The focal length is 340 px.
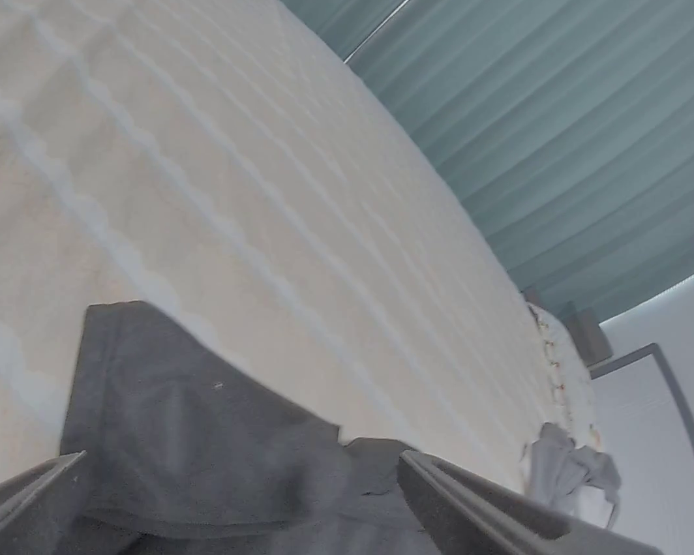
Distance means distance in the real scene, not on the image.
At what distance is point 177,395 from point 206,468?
0.114 ft

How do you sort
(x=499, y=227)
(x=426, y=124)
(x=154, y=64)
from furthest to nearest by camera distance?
(x=499, y=227)
(x=426, y=124)
(x=154, y=64)

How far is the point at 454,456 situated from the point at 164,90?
1.403 feet

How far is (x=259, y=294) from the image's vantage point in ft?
0.678

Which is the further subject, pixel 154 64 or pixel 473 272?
pixel 473 272

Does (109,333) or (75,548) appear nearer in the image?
(75,548)

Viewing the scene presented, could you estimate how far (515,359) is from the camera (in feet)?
2.398

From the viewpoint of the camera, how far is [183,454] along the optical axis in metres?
0.118

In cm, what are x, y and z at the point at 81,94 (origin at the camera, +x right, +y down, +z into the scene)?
(-16.5, -12.7, 16.2)

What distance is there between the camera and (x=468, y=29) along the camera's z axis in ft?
3.916

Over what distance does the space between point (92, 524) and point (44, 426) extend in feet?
0.133

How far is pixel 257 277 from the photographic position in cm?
21.3

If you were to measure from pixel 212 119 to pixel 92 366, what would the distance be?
0.238 m

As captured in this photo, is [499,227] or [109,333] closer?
[109,333]

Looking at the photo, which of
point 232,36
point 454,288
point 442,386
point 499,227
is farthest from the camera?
point 499,227

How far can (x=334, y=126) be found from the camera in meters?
0.521

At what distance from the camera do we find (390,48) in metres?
1.290

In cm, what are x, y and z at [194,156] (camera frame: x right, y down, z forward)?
(-10.6, -9.0, 22.2)

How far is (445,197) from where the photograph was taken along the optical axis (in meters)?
0.993

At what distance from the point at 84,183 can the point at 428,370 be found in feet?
1.111

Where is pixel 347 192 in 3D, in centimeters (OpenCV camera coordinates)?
(0.3, -10.2, 40.9)

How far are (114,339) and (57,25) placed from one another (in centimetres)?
27.0

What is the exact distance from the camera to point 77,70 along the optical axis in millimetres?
167
